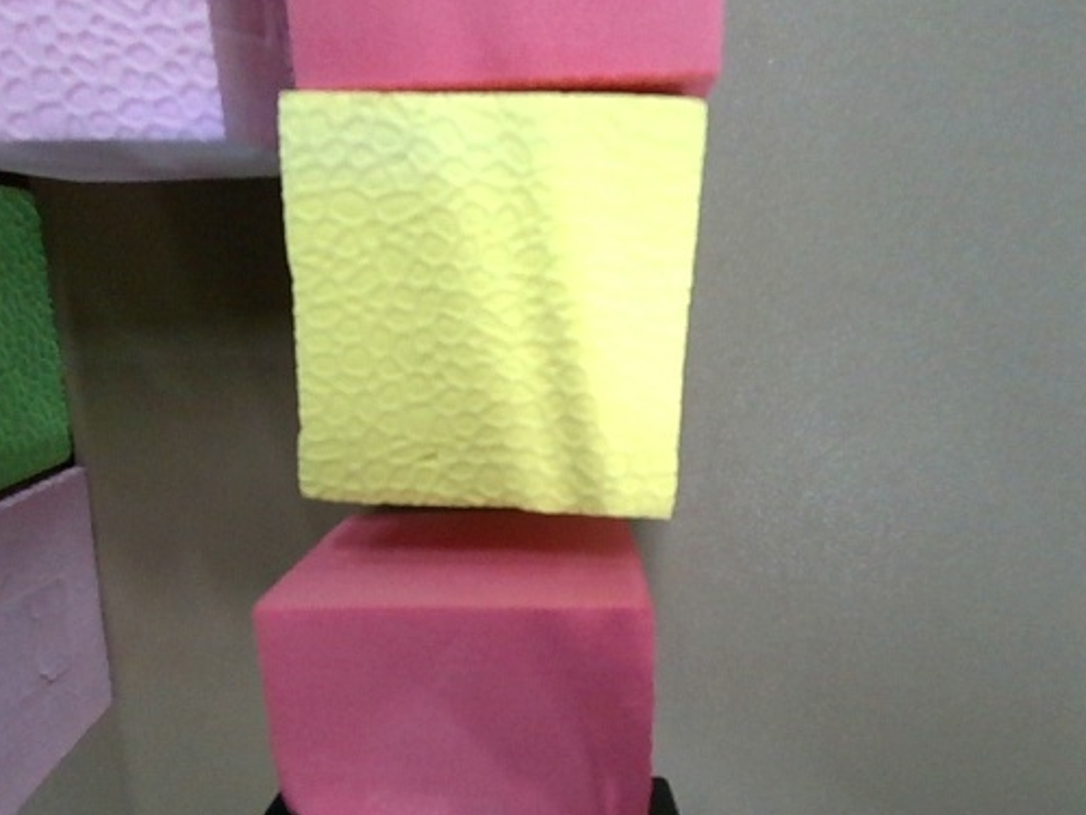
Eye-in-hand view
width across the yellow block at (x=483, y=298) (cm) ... 6
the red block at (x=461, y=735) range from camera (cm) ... 13
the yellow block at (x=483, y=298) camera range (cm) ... 12
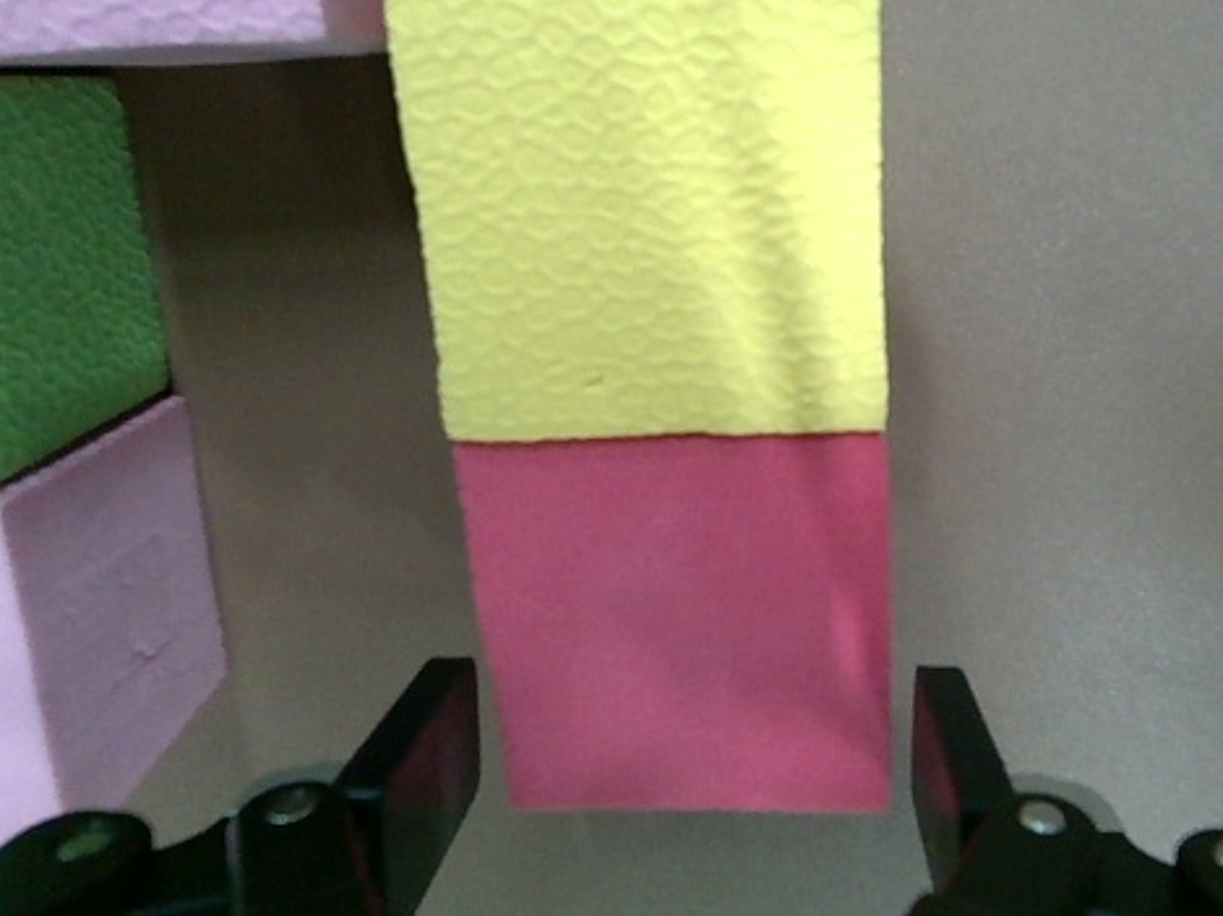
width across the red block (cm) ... 6
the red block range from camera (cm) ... 14
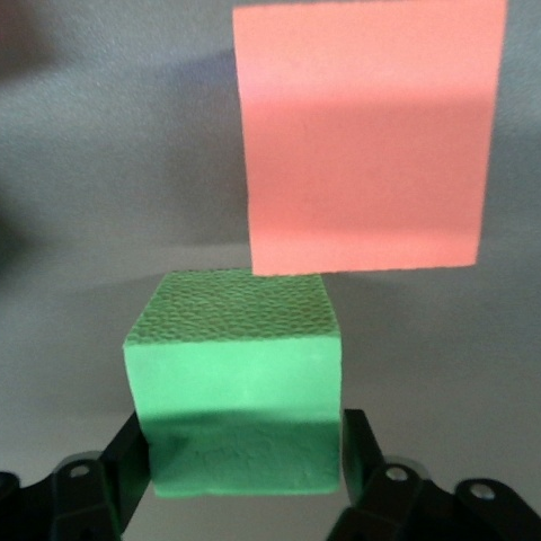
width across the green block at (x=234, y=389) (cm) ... 6
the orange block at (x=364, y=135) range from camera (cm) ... 10
